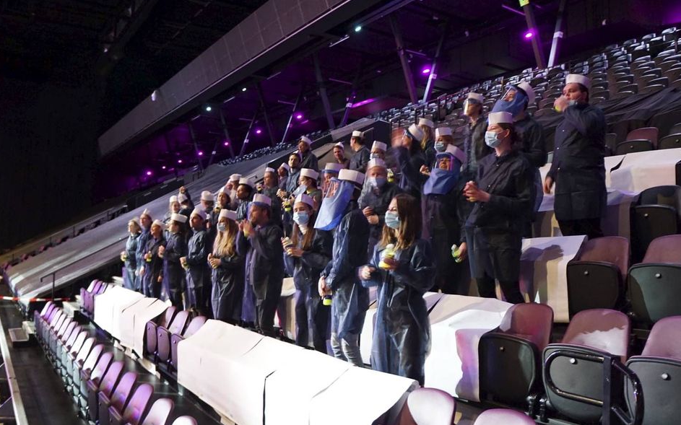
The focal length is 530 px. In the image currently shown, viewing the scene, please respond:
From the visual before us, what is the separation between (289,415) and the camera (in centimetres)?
286

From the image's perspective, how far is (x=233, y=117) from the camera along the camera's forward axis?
26.7 meters

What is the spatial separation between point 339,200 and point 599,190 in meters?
1.75

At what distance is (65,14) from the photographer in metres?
16.9

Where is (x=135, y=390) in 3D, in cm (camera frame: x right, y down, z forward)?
(-139, 120, 357)

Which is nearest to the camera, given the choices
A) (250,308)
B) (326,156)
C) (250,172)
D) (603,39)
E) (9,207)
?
(250,308)

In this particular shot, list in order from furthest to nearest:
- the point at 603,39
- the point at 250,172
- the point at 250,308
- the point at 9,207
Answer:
the point at 9,207 → the point at 603,39 → the point at 250,172 → the point at 250,308

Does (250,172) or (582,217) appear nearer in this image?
(582,217)

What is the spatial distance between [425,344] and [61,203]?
74.3ft

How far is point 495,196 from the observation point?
328 cm

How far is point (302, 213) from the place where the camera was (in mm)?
4138

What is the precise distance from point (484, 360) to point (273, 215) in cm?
339

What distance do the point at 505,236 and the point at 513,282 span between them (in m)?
0.30

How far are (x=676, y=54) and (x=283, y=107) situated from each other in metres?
19.9

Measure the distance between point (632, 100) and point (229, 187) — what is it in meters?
5.36

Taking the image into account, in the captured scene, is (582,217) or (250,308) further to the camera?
(250,308)

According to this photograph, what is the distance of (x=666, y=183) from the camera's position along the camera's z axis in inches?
166

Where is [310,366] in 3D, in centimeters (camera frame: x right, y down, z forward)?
(-17, 89, 302)

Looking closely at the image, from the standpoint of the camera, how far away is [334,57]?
2062 centimetres

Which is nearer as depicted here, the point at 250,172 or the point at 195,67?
the point at 250,172

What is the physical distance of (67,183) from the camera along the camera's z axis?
2233 centimetres

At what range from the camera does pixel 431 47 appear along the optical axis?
62.4 ft

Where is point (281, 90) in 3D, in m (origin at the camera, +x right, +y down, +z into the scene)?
(-2.72, -5.62, 24.36)
